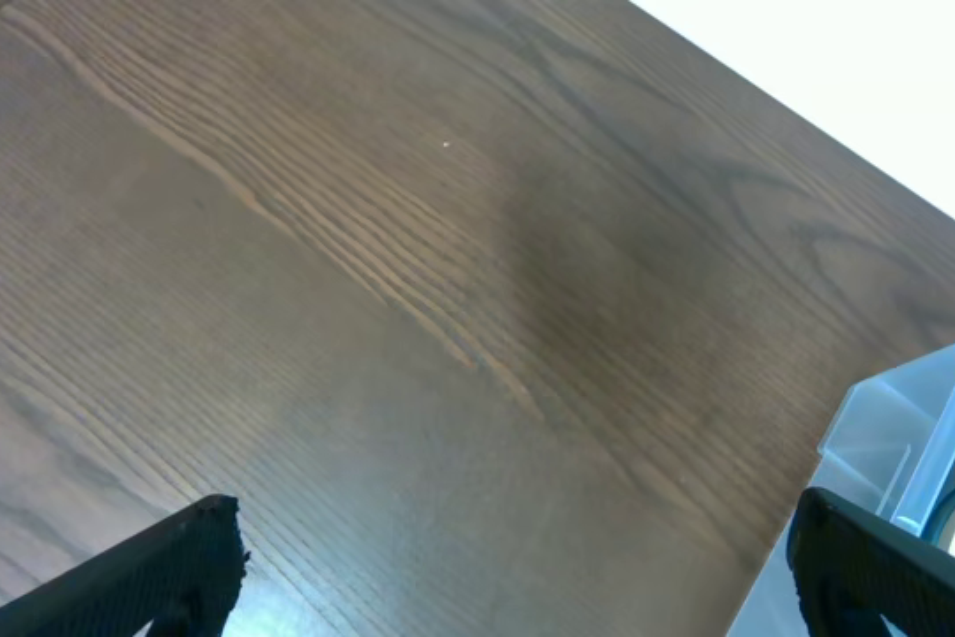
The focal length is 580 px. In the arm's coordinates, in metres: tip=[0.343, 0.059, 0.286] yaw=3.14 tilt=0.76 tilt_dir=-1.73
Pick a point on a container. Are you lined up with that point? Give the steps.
Container: at (954, 418)
Spot straight below the gripper: (433, 500)
Error right in the picture ≈ 0.255 m
Error up in the picture ≈ 0.041 m
Picture right, in the arm's axes = (cos(yaw), sin(yaw)) = (cos(3.14), sin(3.14)) = (-1.000, 0.002)
Picture up, in the arm's axes = (-sin(yaw), cos(yaw)) = (-0.002, -1.000)
Move = error right * picture right + error up * picture up = 0.255 * (-1.000, 0.002) + 0.041 * (-0.002, -1.000) = (-0.255, -0.040) m
Goal = tip + move = (0.343, 0.059) + (-0.255, -0.040) = (0.088, 0.019) m
Distance to move = sqrt((-0.255)^2 + (-0.040)^2) = 0.258 m
Lined up (within 0.02 m)? 0.258 >= 0.02, so no
